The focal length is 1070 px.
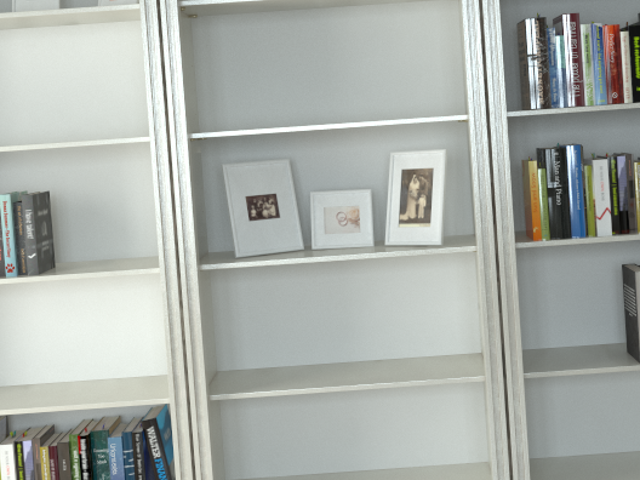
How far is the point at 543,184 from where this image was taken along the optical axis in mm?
3319

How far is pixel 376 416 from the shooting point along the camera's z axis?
373 centimetres

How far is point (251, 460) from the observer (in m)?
3.77

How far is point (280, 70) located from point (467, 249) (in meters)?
0.89

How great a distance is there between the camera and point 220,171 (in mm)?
3663

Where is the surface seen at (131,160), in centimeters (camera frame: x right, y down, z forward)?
(-64, -27, 367)

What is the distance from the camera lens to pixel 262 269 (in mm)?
3693

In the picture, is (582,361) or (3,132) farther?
(3,132)

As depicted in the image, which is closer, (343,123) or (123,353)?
(343,123)

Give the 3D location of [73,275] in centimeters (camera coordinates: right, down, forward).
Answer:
(-76, 11, 339)

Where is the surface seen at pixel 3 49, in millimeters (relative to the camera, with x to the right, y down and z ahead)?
(-1067, -645, 3652)

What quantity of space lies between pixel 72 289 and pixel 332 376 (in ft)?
3.11

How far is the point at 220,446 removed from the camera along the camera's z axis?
3702mm

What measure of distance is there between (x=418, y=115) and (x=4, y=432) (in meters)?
1.74

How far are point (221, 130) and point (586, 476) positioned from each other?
5.43ft

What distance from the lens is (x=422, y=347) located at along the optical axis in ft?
12.1

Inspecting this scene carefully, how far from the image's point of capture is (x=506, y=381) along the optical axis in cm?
334

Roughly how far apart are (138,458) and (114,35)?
54.8 inches

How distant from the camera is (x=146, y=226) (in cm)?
370

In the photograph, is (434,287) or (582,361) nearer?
(582,361)

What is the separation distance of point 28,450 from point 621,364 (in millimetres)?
1910
